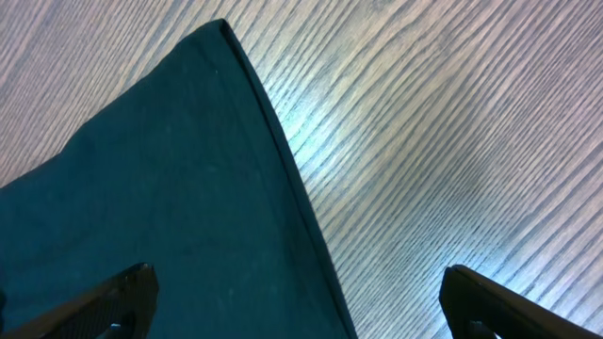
Query: Hey, which is nearer the camera, the spot at pixel (136,82) or the spot at pixel (433,128)?
Result: spot at pixel (433,128)
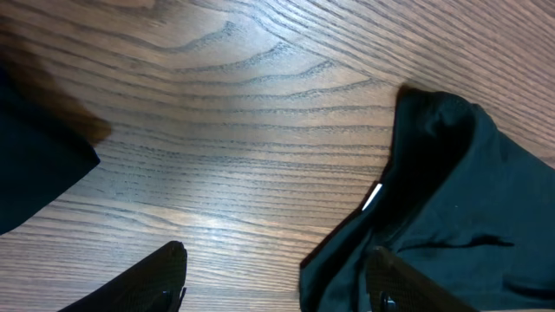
Query: Hey, which is nearer the camera, the spot at pixel (278,35) or the spot at pixel (421,52)?
Result: spot at pixel (278,35)
